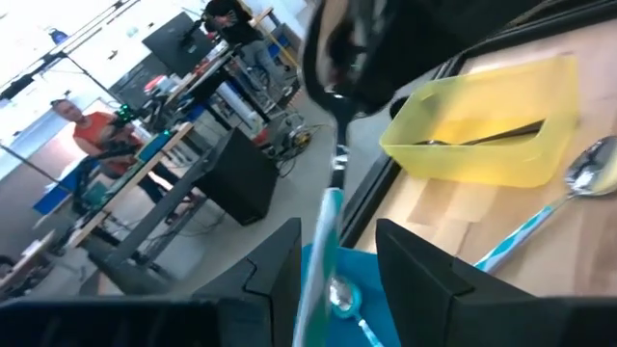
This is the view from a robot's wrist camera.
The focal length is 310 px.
(1) Would pulling the light-blue handle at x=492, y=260 to the right bring it closer to the centre of the photo? Format: JSON
Solution: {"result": "no"}
(2) Gripper shoves the light-blue handle sideways, camera view: which way does it go, left or right? Format: JSON
Solution: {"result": "right"}
(3) Which way should the yellow bin at x=466, y=107 slide to get farther from the centre of the photo, right or left? Format: JSON
Solution: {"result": "right"}
